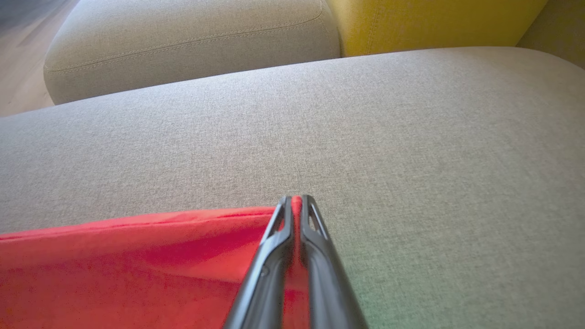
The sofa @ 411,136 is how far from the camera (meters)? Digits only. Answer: 0.171
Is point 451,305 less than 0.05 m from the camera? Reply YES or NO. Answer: NO
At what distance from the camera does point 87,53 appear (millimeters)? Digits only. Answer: 385
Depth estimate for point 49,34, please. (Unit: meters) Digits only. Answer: 1.315
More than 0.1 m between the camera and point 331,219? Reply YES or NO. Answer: YES
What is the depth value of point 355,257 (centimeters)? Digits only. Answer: 13.0
